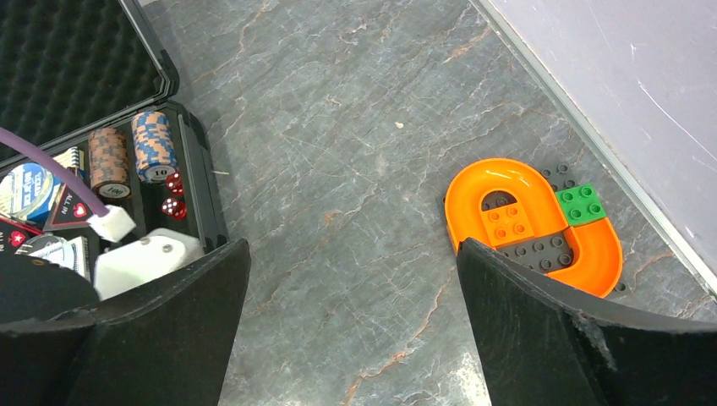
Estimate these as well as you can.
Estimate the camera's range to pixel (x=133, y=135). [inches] 15.5 in.
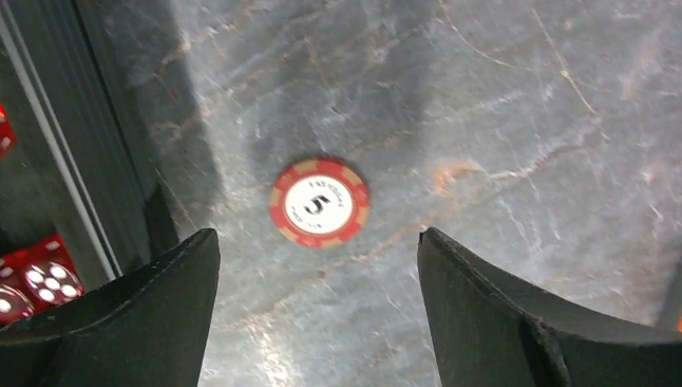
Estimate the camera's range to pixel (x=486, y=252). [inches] 7.9 in.
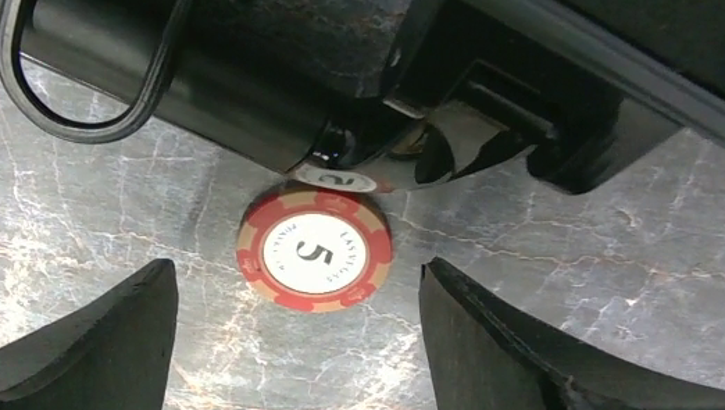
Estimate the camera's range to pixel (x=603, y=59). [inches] 2.9 in.
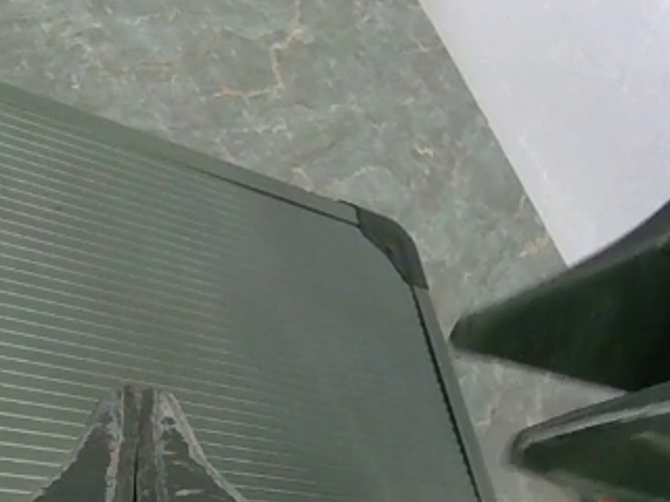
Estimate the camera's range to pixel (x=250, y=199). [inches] 16.1 in.
